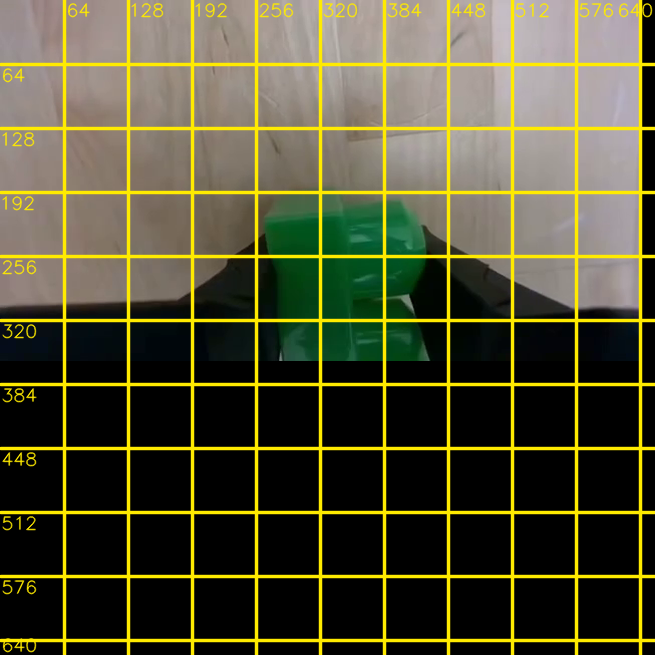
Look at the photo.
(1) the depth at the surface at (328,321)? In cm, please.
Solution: 7.6 cm.
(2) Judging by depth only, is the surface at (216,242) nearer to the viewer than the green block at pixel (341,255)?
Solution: No.
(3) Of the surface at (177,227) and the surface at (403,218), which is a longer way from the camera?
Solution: That's the surface at (177,227).
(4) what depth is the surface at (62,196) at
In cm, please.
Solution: About 10.3 cm.
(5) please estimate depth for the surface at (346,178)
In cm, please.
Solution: It's about 10.3 cm away.
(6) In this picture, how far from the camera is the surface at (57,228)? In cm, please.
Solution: It's 10.4 cm away.
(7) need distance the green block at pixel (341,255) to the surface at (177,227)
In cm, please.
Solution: The distance is about 5.9 cm.
